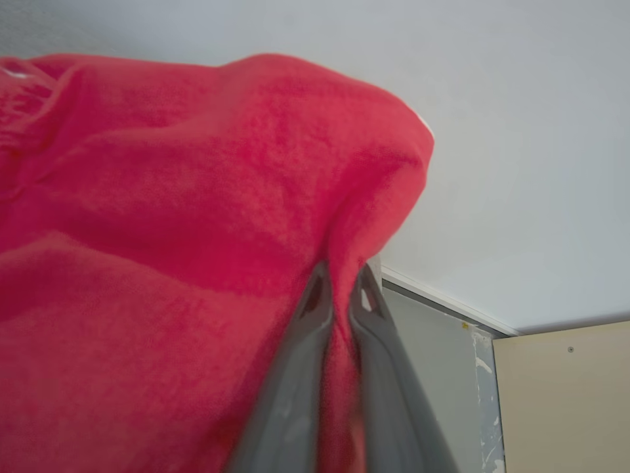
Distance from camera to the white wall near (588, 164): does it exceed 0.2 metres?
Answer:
yes
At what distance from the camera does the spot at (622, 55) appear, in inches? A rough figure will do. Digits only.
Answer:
10
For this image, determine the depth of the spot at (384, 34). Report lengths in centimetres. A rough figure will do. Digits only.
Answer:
29
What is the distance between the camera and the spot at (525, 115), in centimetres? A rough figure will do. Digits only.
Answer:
32
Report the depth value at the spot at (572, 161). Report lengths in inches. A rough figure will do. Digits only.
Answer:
14
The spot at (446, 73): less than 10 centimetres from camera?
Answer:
no
